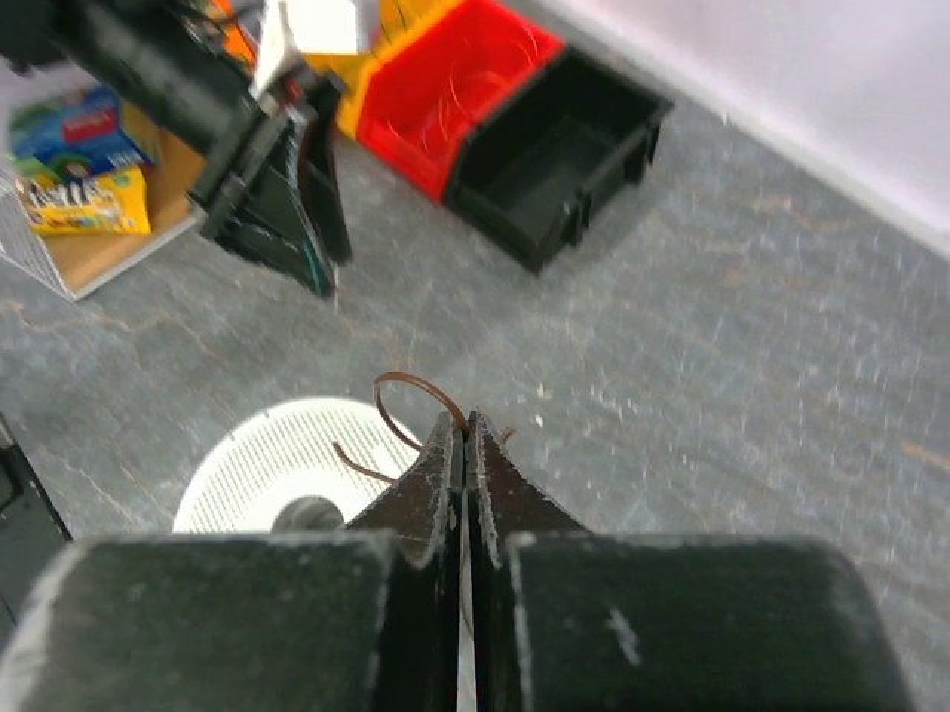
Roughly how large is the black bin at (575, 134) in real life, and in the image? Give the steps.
Actual size ~ 18.1 cm
Opposite edges: (481, 229), (632, 82)
Apparent size = sqrt((632 - 481)**2 + (229 - 82)**2) = 211 px
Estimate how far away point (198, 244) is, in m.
0.582
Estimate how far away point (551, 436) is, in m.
0.471
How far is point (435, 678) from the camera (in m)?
0.066
